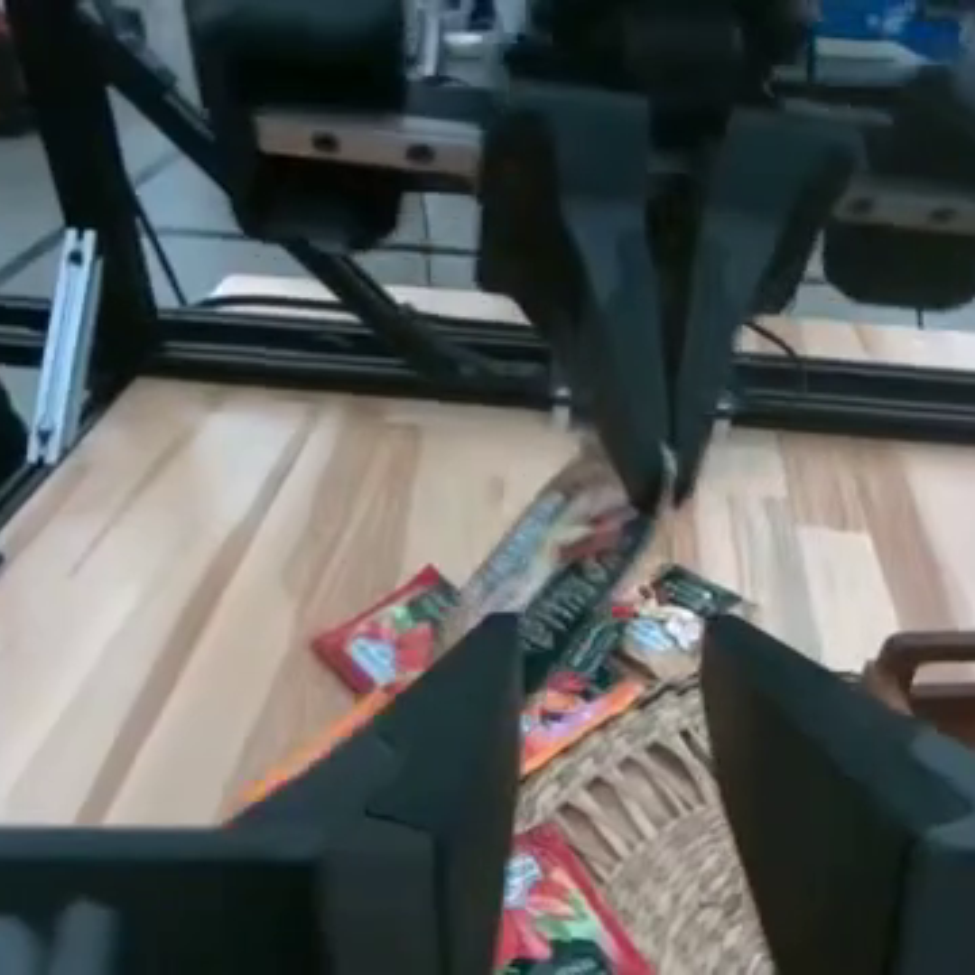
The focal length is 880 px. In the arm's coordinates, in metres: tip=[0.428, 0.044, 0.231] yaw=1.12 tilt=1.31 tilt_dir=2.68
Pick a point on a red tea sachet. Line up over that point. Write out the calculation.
Red tea sachet: pixel (564, 935)
Spot straight below the gripper: below the image
Error right in the image ≈ 0.019 m
Error up in the image ≈ 0.082 m
Image right, in the arm's axes = (cos(yaw), sin(yaw)) = (cos(1.12), sin(1.12)) = (0.436, 0.900)
Image up, in the arm's axes = (-sin(yaw), cos(yaw)) = (-0.900, 0.436)
Move = error right × image right + error up × image up = 0.019 × (0.436, 0.900) + 0.082 × (-0.900, 0.436) = (-0.066, 0.053) m
New position = tip + move = (0.428, 0.044) + (-0.066, 0.053) = (0.362, 0.097) m
Distance to move = √((-0.066)² + 0.053²) = 0.085 m
Already lined up (within 0.02 m)? 0.085 ≥ 0.02, so no
